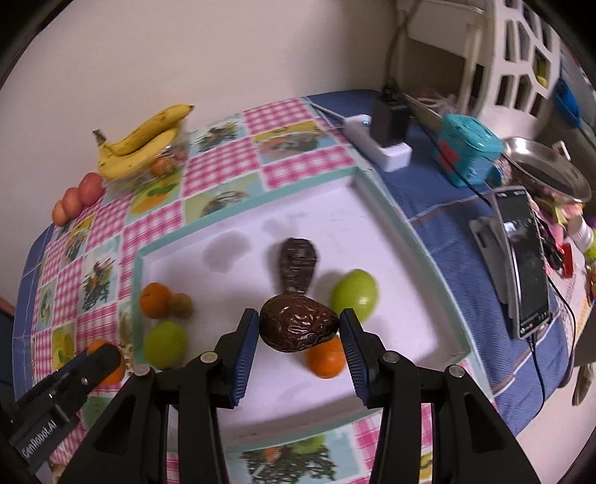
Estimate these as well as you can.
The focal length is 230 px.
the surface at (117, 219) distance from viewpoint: 301 millimeters
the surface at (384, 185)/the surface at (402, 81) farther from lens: The surface at (402, 81)
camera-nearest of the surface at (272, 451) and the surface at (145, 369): The surface at (145, 369)
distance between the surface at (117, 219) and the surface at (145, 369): 365 millimeters
